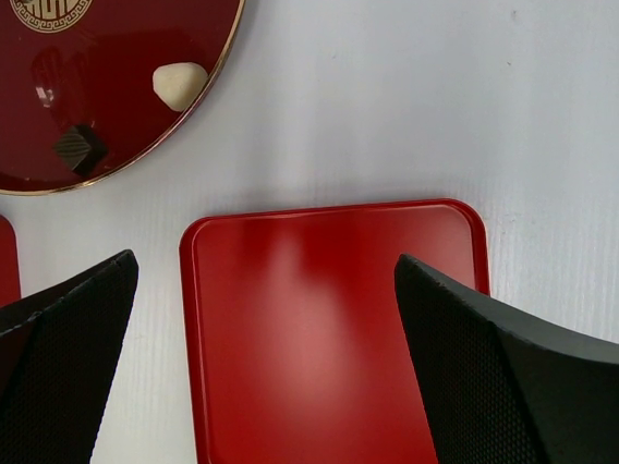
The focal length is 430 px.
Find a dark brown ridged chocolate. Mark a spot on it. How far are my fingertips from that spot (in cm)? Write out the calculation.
Where the fingertips would meet: at (263, 263), depth: about 14.9 cm
Dark brown ridged chocolate: at (80, 147), depth: about 27.8 cm
Forward = object depth - fingertip depth = 27.8 - 14.9 = 12.9 cm
Right of the fingertips: about -12.3 cm
Down from the fingertips: about -6.0 cm
Total distance = sqrt(forward^2 + right^2 + down^2) = sqrt(12.9^2 + (-12.3)^2 + (-6.0)^2) = 18.8 cm
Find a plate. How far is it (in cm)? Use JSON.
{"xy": [50, 64], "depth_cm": 29.7}
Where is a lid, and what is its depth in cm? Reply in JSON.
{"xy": [305, 386], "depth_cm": 27.0}
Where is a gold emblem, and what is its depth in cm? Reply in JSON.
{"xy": [63, 0], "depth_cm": 29.5}
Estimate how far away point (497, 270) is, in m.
0.25
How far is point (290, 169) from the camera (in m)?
0.27
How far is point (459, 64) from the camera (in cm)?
25.1
